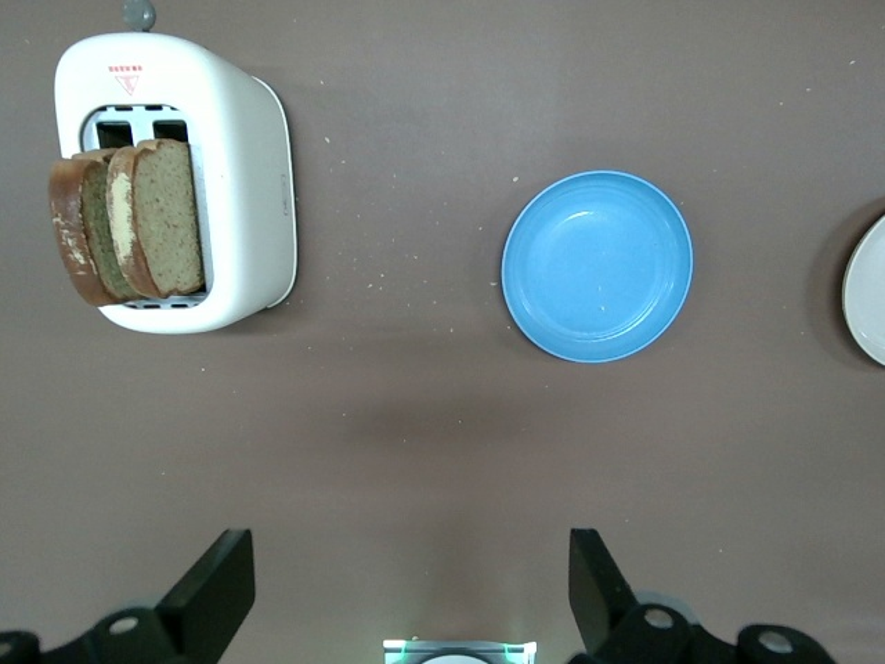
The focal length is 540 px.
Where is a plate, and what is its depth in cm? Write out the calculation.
Pixel: (598, 249)
Edge pixels: (502, 266), (692, 266)
Size in pixels = 692 - 502 = 190 px
True size ≈ 19.7 cm
Distance = focal length * true size / size in pixels = 540 * 19.7 / 190 = 56.0 cm
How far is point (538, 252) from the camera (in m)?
0.562
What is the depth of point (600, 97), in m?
0.535
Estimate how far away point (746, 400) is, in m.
0.611
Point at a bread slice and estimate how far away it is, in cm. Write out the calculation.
Pixel: (152, 210)
Edge pixels: (143, 142), (162, 297)
Size in pixels = sqrt((162 - 143)^2 + (297 - 142)^2) = 156 px
True size ≈ 10.2 cm
Distance = focal length * true size / size in pixels = 540 * 10.2 / 156 = 35.3 cm
